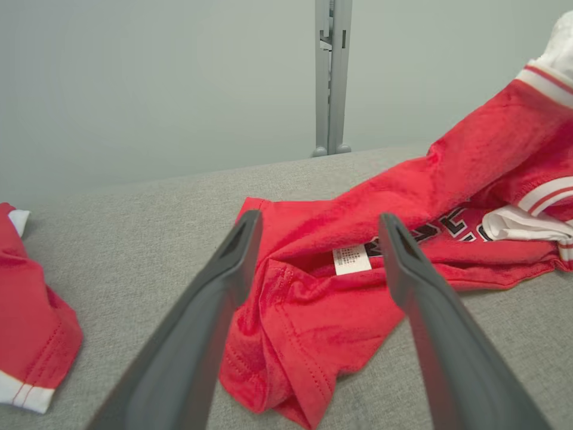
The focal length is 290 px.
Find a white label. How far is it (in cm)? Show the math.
Position in the image: (353, 260)
Endpoints: (334, 262), (367, 256)
Apparent span = √((367 − 334)² + (262 − 256)²) = 34 px
Actual span ≈ 2.4 cm
Distance = focal length × actual span / apparent span = 290 × 2.4 / 34 = 20.5 cm
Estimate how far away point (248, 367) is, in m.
0.165
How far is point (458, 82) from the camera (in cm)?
72.2
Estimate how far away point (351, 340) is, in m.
0.176
